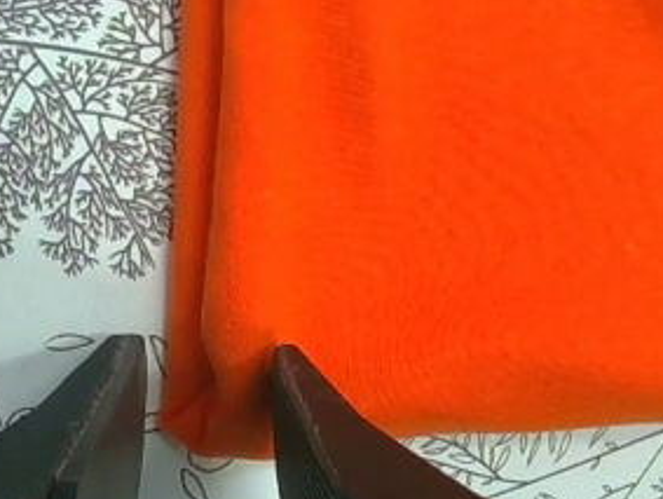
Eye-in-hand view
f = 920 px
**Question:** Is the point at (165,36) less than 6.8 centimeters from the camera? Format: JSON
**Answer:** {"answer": false}

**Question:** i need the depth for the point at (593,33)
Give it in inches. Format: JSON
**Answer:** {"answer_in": 6.9}

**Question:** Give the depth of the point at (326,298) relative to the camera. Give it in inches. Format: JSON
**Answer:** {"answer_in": 6.1}

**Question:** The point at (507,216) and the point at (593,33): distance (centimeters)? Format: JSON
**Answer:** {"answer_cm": 3.8}

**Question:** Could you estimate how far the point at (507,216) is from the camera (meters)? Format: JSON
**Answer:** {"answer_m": 0.168}

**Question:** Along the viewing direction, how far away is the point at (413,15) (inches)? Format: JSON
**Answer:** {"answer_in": 6.3}

